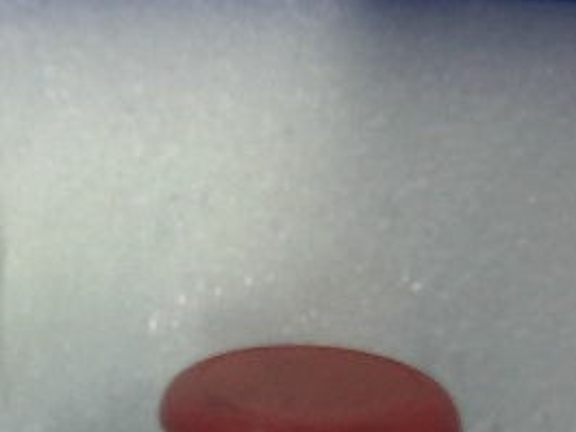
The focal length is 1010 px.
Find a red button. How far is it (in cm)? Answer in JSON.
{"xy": [322, 424], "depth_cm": 11.4}
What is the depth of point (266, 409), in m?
0.117
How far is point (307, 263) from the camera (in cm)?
14.7
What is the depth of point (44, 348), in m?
0.149
